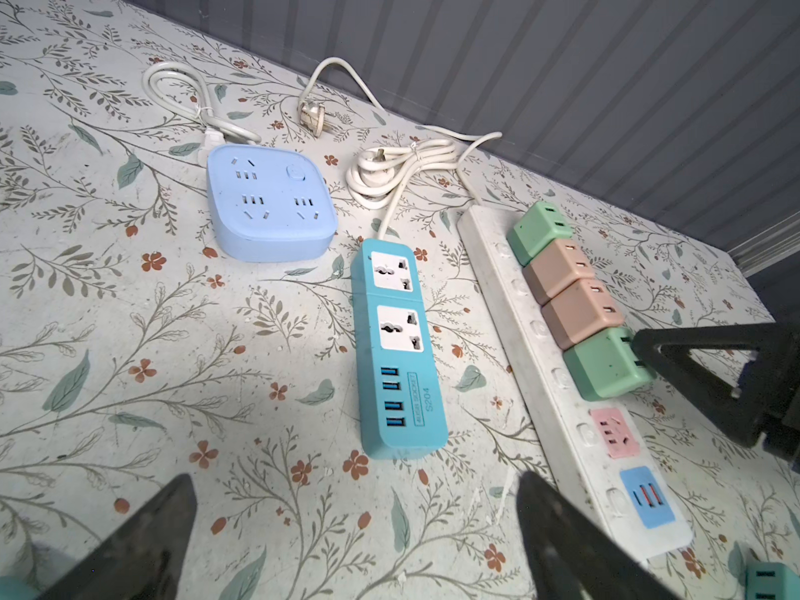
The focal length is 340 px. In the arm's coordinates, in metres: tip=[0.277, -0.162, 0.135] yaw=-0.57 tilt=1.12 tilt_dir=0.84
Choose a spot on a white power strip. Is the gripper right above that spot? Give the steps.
White power strip: pixel (586, 471)
Going straight down, the gripper lands at: (283, 528)
Offset right in the image ~ 0.206 m
Offset up in the image ~ 0.032 m
Image right, in the arm's axes = (cos(yaw), sin(yaw)) = (cos(-0.57), sin(-0.57)) = (0.842, -0.540)
Image up, in the arm's axes = (-sin(yaw), cos(yaw)) = (0.540, 0.842)
Move = offset right * image right + offset up * image up = 0.206 * (0.842, -0.540) + 0.032 * (0.540, 0.842) = (0.191, -0.084) m
Target = tip + move = (0.277, -0.162) + (0.191, -0.084) = (0.468, -0.246) m
Length of the move = sqrt(0.191**2 + (-0.084)**2) = 0.209 m
Lined up (within 0.02 m)? 0.209 >= 0.02, so no
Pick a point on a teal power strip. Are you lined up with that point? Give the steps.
Teal power strip: pixel (400, 394)
Going straight down, the gripper lands at: (283, 528)
Offset right in the image ~ 0.064 m
Offset up in the image ~ 0.068 m
Image right, in the arm's axes = (cos(yaw), sin(yaw)) = (cos(-0.57), sin(-0.57)) = (0.842, -0.540)
Image up, in the arm's axes = (-sin(yaw), cos(yaw)) = (0.540, 0.842)
Move = offset right * image right + offset up * image up = 0.064 * (0.842, -0.540) + 0.068 * (0.540, 0.842) = (0.091, 0.023) m
Target = tip + move = (0.277, -0.162) + (0.091, 0.023) = (0.368, -0.139) m
Length of the move = sqrt(0.091**2 + 0.023**2) = 0.094 m
Lined up (within 0.02 m)? 0.094 >= 0.02, so no
